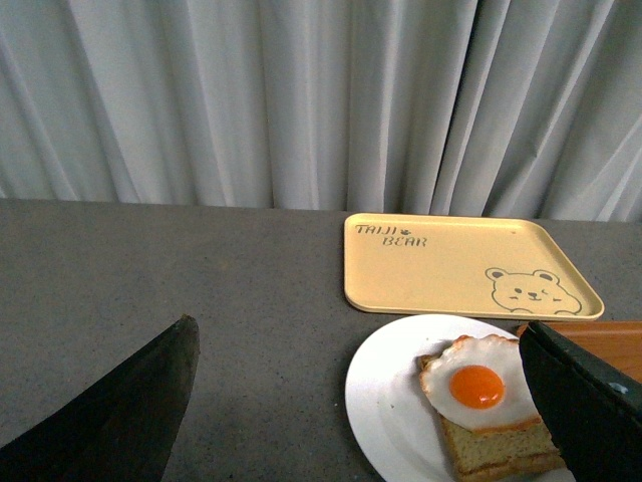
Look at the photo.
Question: Guess how far the plate at [386, 403] is from the lens.
Answer: 0.358 meters

Question: Guess how far the spot at pixel [52, 106] is from the lens.
Answer: 0.619 meters

Question: Guess how far the spot at pixel [312, 45] is from the lens.
Answer: 0.546 meters

Question: Guess how far the spot at pixel [102, 129] is from the lens.
Answer: 0.608 meters

